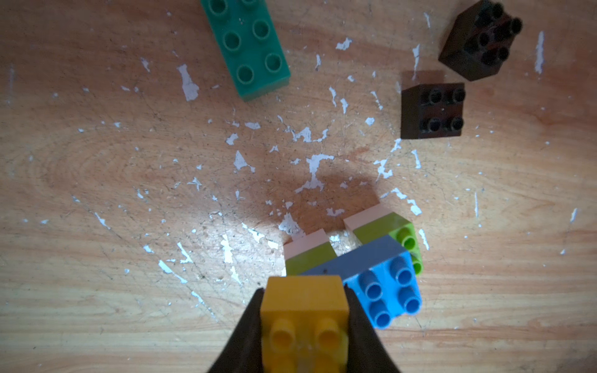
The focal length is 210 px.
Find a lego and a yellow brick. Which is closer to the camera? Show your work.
Lego: at (241, 24), depth ≈ 10.7 cm
Yellow brick: at (305, 303), depth ≈ 7.3 cm
Compare the depths: 7.3 < 10.7
Answer: yellow brick
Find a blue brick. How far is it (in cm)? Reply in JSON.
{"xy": [376, 269], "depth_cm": 10.3}
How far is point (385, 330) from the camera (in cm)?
17.8
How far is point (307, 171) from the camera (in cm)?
14.5
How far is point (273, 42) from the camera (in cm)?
11.1
